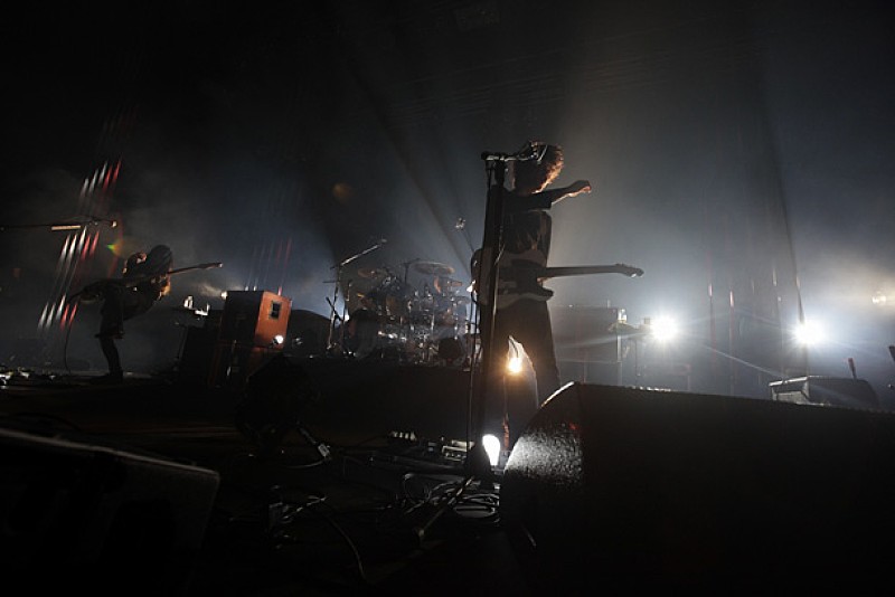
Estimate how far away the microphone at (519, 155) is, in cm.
223.6
